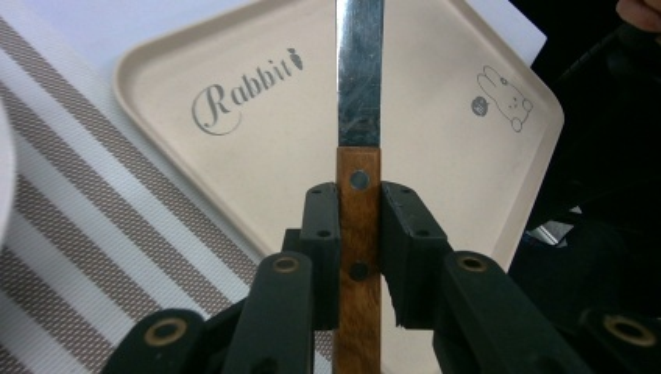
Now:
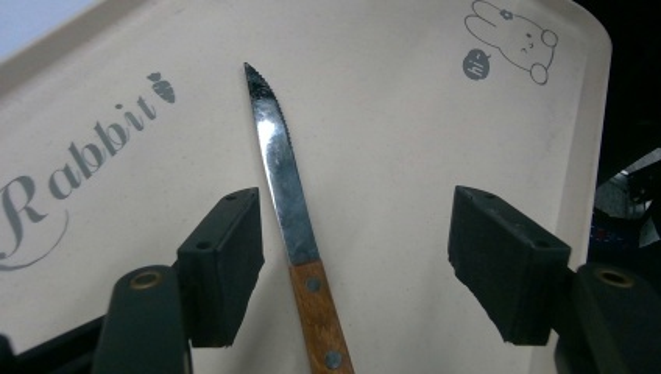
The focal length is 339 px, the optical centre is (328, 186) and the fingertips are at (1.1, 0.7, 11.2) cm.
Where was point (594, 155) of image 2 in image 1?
[539, 180]
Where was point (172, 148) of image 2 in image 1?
[299, 96]
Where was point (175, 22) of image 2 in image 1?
[305, 20]
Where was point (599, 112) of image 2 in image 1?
[547, 159]
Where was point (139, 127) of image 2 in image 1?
[281, 77]
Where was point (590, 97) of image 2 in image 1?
[543, 149]
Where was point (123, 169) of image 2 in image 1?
[271, 99]
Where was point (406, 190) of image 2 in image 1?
[427, 165]
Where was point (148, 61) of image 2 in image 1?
[288, 40]
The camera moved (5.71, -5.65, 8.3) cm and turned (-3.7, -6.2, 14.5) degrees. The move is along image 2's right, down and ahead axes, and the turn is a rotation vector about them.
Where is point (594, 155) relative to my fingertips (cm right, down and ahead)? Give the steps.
Same point in image 1: (539, 180)
Lens distortion: small
With the camera's turn undone = (539, 180) rotated by (3.7, 6.2, -14.5) degrees = (583, 95)
Disparity in y = 95 - 155 = -60 px
Pixels from centre = 95 - 186 = -91 px
Depth = (focal length * move down - pixels from centre * move ahead) / disparity = (339 * (-5.65) - (-91) * 8.3) / (-60) = (-1915.35 - (-755.3)) / (-60) = -1160.05 / (-60) = 19.3 cm
Right of the camera ≈ 15.3 cm
Down from the camera ≈ -1.8 cm
From the fingertips = (right, down, depth) - fingertips = (15.3, -1.8, 19.3) - (1.1, 0.7, 11.2) = (14.2, -2.5, 8.1) cm
Between the fingers? no
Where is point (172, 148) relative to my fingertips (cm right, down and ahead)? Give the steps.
Same point in image 1: (299, 96)
Lens distortion: small
With the camera's turn undone = (299, 96) rotated by (3.7, 6.2, -14.5) degrees = (311, 79)
Disparity in x = 311 - 172 = 139 px
Pixels from centre = 311 - 328 = -17 px
Depth = (focal length * move right - pixels from centre * move ahead) / disparity = (339 * 5.71 - (-17) * 8.3) / 139 = (1935.69 - (-141.1)) / 139 = 2076.79 / 139 = 14.9 cm
Right of the camera = (x - centre x) * depth / focal length = (172 - 328) * 14.9 / 339 = -6.9 cm
Down from the camera = (y - centre y) * depth / focal length = (148 - 186) * 14.9 / 339 = -1.7 cm
From the fingertips = (right, down, depth) - fingertips = (-6.9, -1.7, 14.9) - (1.1, 0.7, 11.2) = (-8.0, -2.4, 3.7) cm
Between the fingers? no
